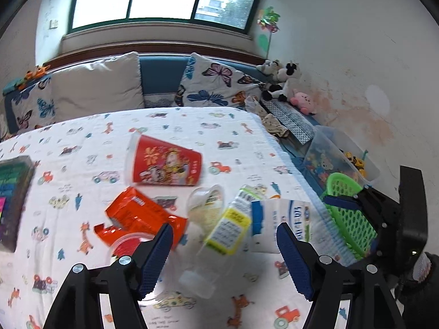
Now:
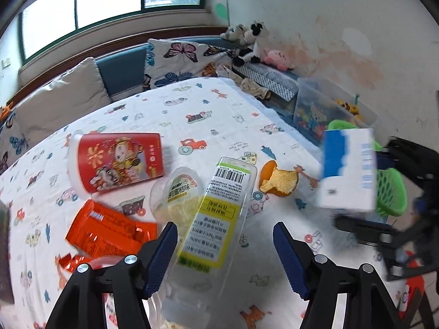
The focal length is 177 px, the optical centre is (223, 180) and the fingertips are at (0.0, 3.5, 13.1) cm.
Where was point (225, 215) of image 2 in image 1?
[241, 223]
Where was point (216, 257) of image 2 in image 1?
[231, 247]
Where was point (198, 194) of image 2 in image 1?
[221, 206]
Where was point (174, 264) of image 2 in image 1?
[202, 246]
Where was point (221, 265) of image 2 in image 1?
[233, 253]
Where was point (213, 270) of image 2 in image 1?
[227, 255]
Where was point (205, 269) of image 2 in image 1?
[223, 253]
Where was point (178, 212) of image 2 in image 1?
[204, 215]
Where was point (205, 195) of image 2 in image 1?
[229, 207]
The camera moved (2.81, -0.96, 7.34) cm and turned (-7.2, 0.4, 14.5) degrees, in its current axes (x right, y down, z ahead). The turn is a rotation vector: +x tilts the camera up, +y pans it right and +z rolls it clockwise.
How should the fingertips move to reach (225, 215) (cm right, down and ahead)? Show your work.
Same point in image 1: (241, 223)
Lens distortion: small
Without the rotation = (241, 223) rotated by (7.2, -0.4, -14.5) degrees = (247, 195)
Disparity in x = 247 − 225 = 22 px
Pixels from centre = 247 − 223 = 24 px
Depth = (focal length × move right − pixels from centre × move ahead) / disparity = (177 × 2.81 − 24 × 7.34) / 22 = (497.37 − 176.16) / 22 = 321.21 / 22 = 14.6 cm
Right of the camera = (x − centre x) × depth / focal length = (225 − 223) × 14.6 / 177 = 0.2 cm
Down from the camera = (y − centre y) × depth / focal length = (215 − 180) × 14.6 / 177 = 2.9 cm
From the fingertips = (right, down, depth) − fingertips = (0.2, 2.9, 14.6) − (0.0, 3.5, 13.1) = (0.2, -0.6, 1.5) cm
Is that point where the fingertips would close? no
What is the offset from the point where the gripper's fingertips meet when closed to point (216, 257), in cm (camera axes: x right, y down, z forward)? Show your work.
Same point in image 1: (231, 247)
Lens distortion: small
Without the rotation = (231, 247) rotated by (7.2, -0.4, -14.5) degrees = (243, 219)
Disparity in y = 219 − 257 = -38 px
Pixels from centre = 219 − 180 = 39 px
Depth = (focal length × move down − pixels from centre × move ahead) / disparity = (177 × (-0.96) − 39 × 7.34) / (-38) = (-169.92 − 286.26) / (-38) = -456.18 / (-38) = 12.0 cm
Right of the camera ≈ -0.5 cm
Down from the camera ≈ 5.7 cm
From the fingertips = (right, down, depth) − fingertips = (-0.5, 5.7, 12.0) − (0.0, 3.5, 13.1) = (-0.5, 2.2, -1.1) cm
Is that point where the fingertips would close? no
